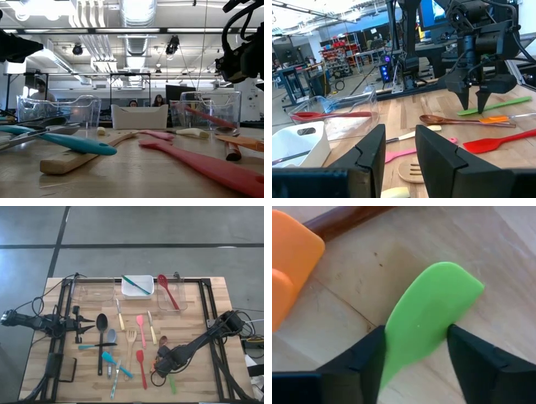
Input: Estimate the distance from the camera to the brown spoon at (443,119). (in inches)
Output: about 15.3 inches
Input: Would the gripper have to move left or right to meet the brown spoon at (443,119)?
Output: right
